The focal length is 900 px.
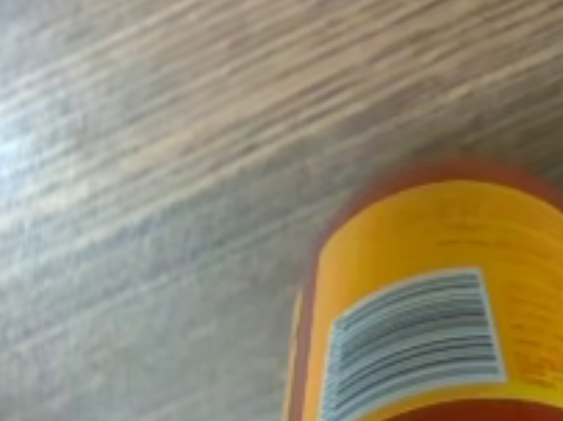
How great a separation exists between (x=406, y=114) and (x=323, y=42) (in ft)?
0.082

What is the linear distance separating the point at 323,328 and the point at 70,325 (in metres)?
0.128

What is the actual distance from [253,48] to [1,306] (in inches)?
3.52

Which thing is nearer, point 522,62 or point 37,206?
point 522,62

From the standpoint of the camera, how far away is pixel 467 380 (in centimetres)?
9.3

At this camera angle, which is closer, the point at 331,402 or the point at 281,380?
the point at 331,402

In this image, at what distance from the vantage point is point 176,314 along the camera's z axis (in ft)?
0.768

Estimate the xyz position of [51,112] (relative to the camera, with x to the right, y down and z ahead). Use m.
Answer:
(-0.051, -0.022, 0.227)

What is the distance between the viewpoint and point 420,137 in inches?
8.45

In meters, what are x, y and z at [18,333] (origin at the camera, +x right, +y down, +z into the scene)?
(-0.063, 0.031, 0.241)

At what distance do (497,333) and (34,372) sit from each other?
16.7cm

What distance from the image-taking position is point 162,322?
0.235 meters

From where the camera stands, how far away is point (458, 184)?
0.151m

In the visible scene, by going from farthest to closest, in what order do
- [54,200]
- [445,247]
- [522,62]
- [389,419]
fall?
[54,200], [522,62], [445,247], [389,419]

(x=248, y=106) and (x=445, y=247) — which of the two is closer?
(x=445, y=247)

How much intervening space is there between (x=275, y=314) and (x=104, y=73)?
0.069 m

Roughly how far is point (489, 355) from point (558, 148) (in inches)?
4.94

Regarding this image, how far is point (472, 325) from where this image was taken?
0.338ft

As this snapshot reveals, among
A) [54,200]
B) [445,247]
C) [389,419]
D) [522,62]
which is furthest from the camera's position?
[54,200]

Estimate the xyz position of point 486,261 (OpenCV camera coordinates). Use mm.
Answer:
(28, 7, 120)

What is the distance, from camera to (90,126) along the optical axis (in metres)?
0.226

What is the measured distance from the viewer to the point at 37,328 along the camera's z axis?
0.786ft

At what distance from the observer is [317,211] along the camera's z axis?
223 millimetres
